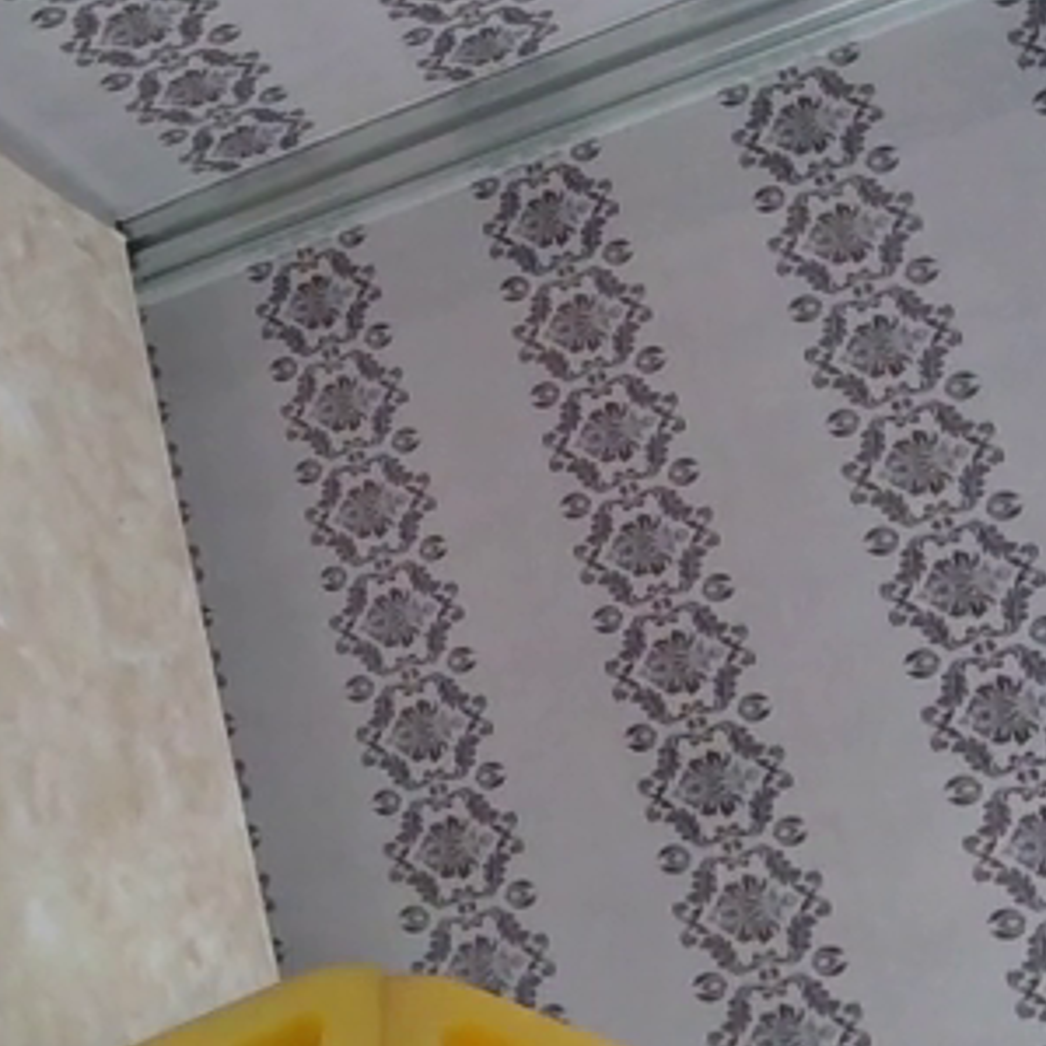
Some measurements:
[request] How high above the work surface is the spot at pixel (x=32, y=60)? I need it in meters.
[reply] 0.020 meters
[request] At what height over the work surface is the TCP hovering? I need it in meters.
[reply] 0.223 meters
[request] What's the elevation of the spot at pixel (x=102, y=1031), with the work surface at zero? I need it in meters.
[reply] 0.000 meters
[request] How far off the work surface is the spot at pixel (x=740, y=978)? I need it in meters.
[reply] 0.191 meters
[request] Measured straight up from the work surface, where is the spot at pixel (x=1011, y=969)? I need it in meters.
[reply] 0.307 meters
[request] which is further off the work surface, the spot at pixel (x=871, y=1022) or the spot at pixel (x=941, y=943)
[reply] the spot at pixel (x=941, y=943)
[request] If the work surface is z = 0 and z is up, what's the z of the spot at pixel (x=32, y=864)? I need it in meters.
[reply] 0.000 meters
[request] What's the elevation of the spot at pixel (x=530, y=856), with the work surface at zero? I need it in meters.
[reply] 0.109 meters
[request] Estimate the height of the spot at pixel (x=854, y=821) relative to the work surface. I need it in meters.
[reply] 0.261 meters
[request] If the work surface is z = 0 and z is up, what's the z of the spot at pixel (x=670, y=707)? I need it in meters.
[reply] 0.194 meters
